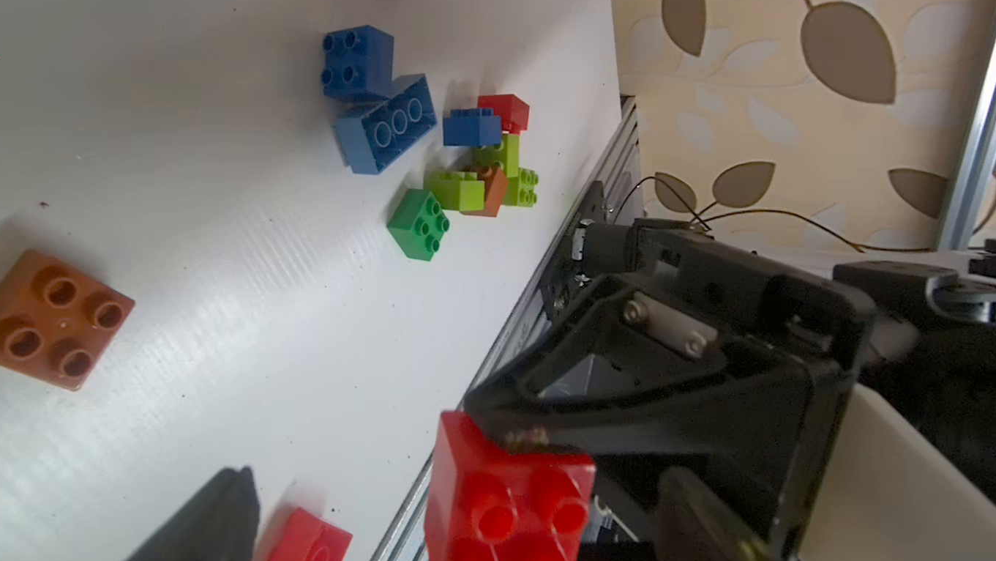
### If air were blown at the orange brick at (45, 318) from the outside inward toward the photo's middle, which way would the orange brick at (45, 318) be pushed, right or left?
right

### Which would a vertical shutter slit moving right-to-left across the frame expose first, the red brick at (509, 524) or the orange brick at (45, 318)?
the red brick

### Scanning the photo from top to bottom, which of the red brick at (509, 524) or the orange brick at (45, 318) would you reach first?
the orange brick

